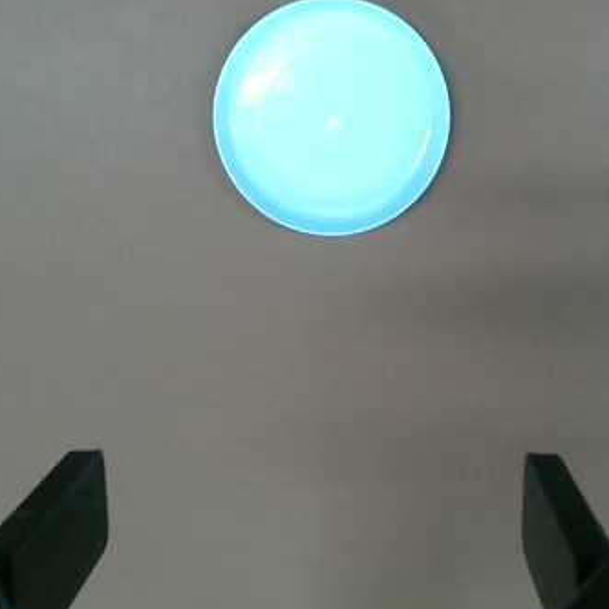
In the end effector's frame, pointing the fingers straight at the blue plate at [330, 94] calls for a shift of 13 millimetres left and 131 millimetres up.
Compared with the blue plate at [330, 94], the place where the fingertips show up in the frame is lower.
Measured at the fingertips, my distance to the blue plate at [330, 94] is 432 millimetres.
